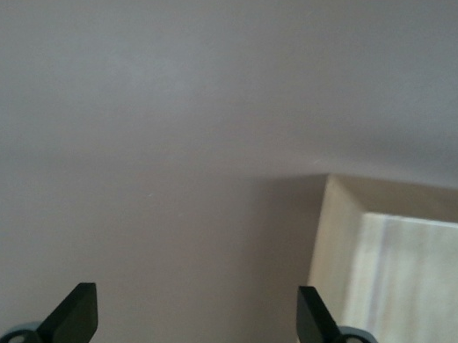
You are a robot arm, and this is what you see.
### Which side would I find the box at column 410, row 270 on relative to my fingers, left or right? Return JSON.
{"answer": "right"}

### Give the along-axis distance from the fingertip plane to the box at column 410, row 270. Answer in cm. Roughly is fine. Return JSON.
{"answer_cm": 22}

